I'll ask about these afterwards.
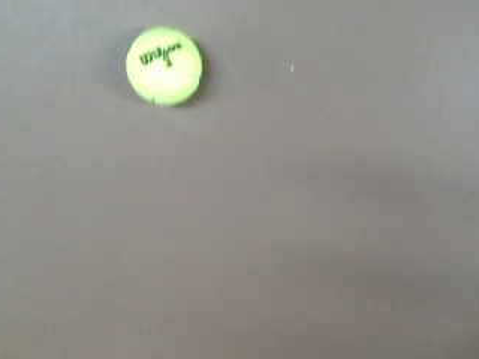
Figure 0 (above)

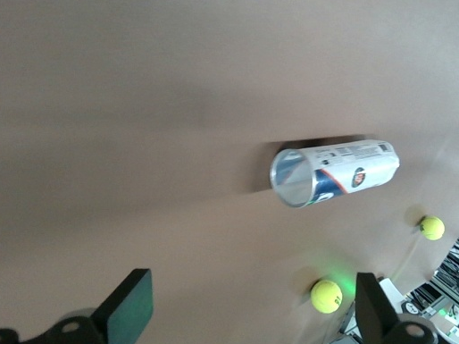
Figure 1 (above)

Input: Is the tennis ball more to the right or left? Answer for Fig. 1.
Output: right
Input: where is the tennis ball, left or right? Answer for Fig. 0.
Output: left
